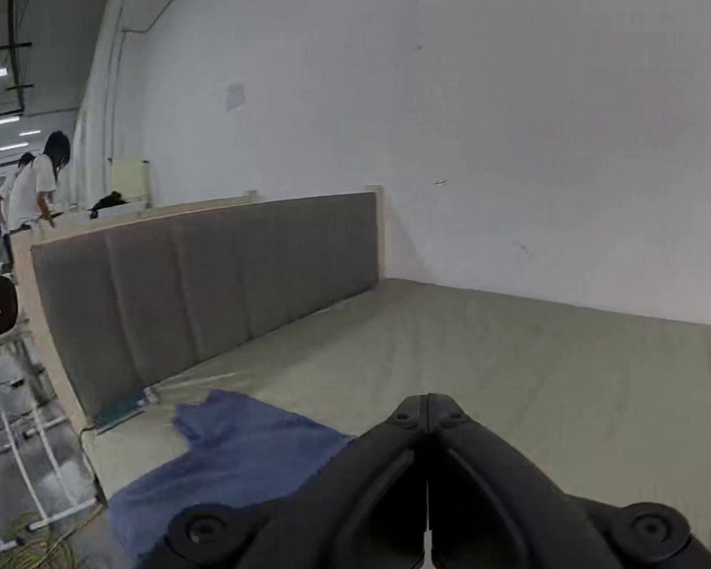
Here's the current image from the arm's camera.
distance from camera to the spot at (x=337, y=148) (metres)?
1.341
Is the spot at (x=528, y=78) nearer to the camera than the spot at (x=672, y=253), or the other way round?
spot at (x=672, y=253)
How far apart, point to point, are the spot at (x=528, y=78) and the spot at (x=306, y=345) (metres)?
1.052
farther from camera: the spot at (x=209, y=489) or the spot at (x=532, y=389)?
spot at (x=532, y=389)
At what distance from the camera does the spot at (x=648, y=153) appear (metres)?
0.608
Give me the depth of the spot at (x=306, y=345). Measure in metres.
0.813
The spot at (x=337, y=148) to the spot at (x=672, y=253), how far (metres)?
1.359
